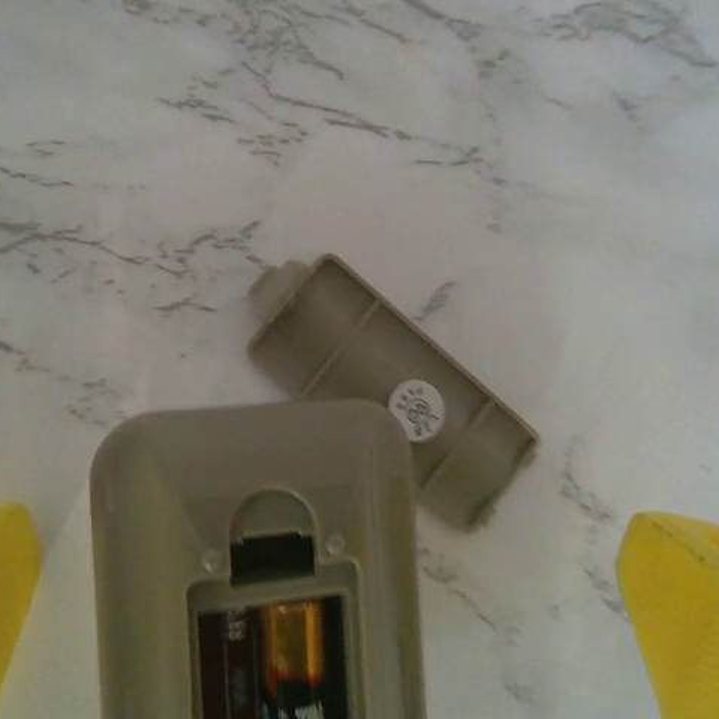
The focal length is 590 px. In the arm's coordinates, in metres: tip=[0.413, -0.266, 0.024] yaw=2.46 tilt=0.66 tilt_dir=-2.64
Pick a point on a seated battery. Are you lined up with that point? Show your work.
Seated battery: pixel (291, 647)
Going straight down, the gripper lands at: (329, 539)
Offset right in the picture ≈ -0.008 m
Offset up in the picture ≈ -0.013 m
Picture right, in the arm's axes = (cos(yaw), sin(yaw)) = (cos(2.46), sin(2.46)) = (-0.777, 0.630)
Picture up, in the arm's axes = (-sin(yaw), cos(yaw)) = (-0.630, -0.777)
Move = offset right · picture right + offset up · picture up = -0.008 · (-0.777, 0.630) + (-0.013) · (-0.630, -0.777) = (0.014, 0.005) m
Goal = tip + move = (0.413, -0.266) + (0.014, 0.005) = (0.427, -0.261) m
Length of the move = √(0.014² + 0.005²) = 0.015 m
Lined up (within 0.02 m)? 0.015 < 0.02, so yes
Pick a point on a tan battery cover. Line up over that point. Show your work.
Tan battery cover: pixel (355, 360)
Going straight down, the gripper lands at: (329, 539)
Offset right in the picture ≈ 0.007 m
Offset up in the picture ≈ 0.029 m
Picture right, in the arm's axes = (cos(yaw), sin(yaw)) = (cos(2.46), sin(2.46)) = (-0.777, 0.630)
Picture up, in the arm's axes = (-sin(yaw), cos(yaw)) = (-0.630, -0.777)
Move = offset right · picture right + offset up · picture up = 0.007 · (-0.777, 0.630) + 0.029 · (-0.630, -0.777) = (-0.024, -0.018) m
Goal = tip + move = (0.413, -0.266) + (-0.024, -0.018) = (0.389, -0.284) m
Length of the move = √((-0.024)² + (-0.018)²) = 0.030 m
Lined up before moving (within 0.02 m)? 0.030 ≥ 0.02, so no
